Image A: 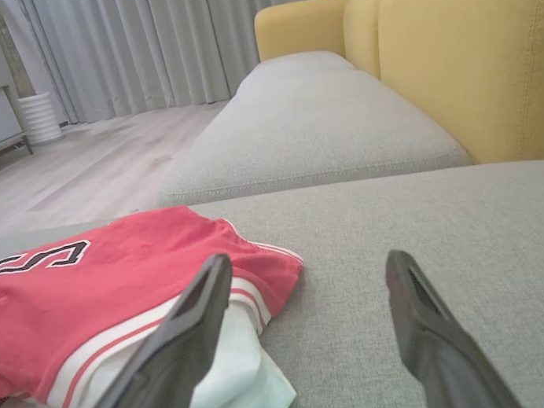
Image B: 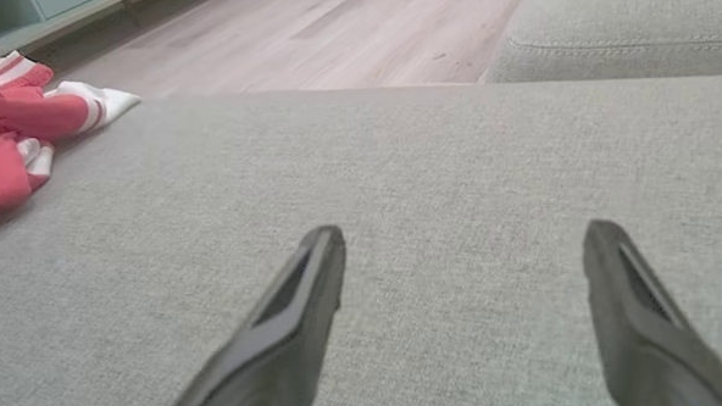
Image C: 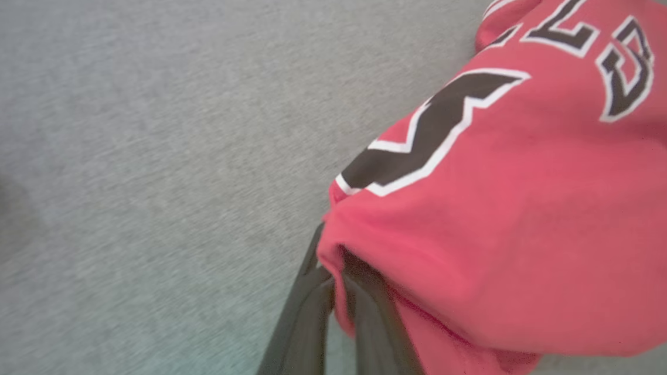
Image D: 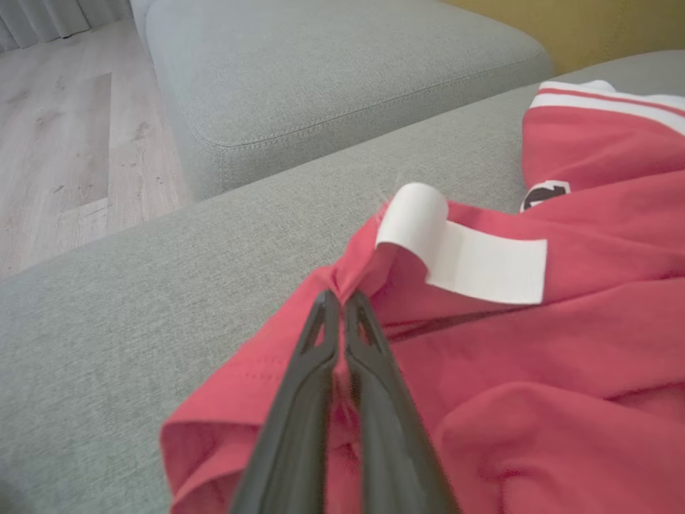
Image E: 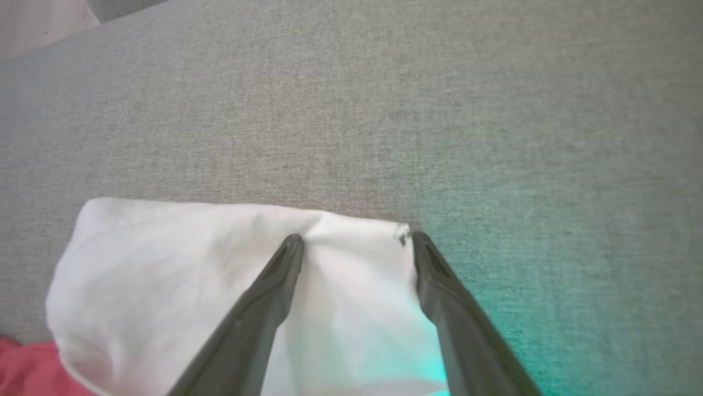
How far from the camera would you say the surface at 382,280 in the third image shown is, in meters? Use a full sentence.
From the lens, the surface at 382,280 in the third image shown is about 0.08 m away.
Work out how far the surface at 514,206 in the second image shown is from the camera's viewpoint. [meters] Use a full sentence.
The depth at the surface at 514,206 in the second image shown is 0.22 m.
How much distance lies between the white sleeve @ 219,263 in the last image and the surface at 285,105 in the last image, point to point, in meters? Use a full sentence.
distance from the white sleeve @ 219,263 in the last image to the surface at 285,105 in the last image is roughly 0.07 m
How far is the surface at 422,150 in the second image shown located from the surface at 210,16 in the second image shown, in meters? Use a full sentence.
A string stretched from the surface at 422,150 in the second image shown to the surface at 210,16 in the second image shown would measure 2.19 m.
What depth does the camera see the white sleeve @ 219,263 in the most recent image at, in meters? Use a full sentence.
The white sleeve @ 219,263 in the most recent image has a depth from the camera of 0.10 m.
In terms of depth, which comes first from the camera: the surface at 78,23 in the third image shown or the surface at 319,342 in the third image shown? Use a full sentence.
For the surface at 78,23 in the third image shown versus the surface at 319,342 in the third image shown, closer to the camera is the surface at 319,342 in the third image shown.
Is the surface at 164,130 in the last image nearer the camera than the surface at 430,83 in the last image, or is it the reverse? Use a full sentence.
Of the surface at 164,130 in the last image and the surface at 430,83 in the last image, the shallower in depth is the surface at 430,83 in the last image.
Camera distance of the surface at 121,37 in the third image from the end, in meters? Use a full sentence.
The surface at 121,37 in the third image from the end lies at roughly 0.15 m from the camera.
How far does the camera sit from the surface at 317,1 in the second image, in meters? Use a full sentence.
The distance between the camera and the surface at 317,1 in the second image comes out to 2.11 m.
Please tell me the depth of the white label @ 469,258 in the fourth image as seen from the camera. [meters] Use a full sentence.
The white label @ 469,258 in the fourth image sits 0.11 m from the camera.
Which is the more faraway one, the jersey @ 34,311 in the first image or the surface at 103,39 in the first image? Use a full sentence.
Of the jersey @ 34,311 in the first image and the surface at 103,39 in the first image, the more distant from the viewpoint is the surface at 103,39 in the first image.
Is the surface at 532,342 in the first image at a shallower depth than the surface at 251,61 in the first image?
Yes
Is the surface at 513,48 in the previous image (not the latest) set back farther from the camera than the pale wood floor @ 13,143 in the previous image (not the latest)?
No
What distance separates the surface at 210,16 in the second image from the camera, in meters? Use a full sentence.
Seen from the camera, the surface at 210,16 in the second image lies at a depth of 2.30 m.
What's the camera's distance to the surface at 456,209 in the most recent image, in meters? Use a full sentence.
The surface at 456,209 in the most recent image appears at a camera distance of 0.10 m.
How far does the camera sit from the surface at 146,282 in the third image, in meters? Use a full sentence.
Looking through the camera, the surface at 146,282 in the third image is about 0.11 m away.
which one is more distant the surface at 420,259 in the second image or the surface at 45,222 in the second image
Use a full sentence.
Ranking the surface at 420,259 in the second image and the surface at 45,222 in the second image by depth, the farther comes out as the surface at 45,222 in the second image.
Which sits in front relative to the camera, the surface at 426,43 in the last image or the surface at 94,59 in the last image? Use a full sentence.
Between the surface at 426,43 in the last image and the surface at 94,59 in the last image, the one closer to the camera is the surface at 426,43 in the last image.
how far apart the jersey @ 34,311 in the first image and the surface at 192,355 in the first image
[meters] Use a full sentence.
A straight line from the jersey @ 34,311 in the first image to the surface at 192,355 in the first image would be 0.18 m long.
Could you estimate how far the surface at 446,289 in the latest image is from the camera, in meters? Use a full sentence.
The depth of the surface at 446,289 in the latest image is 0.08 m.
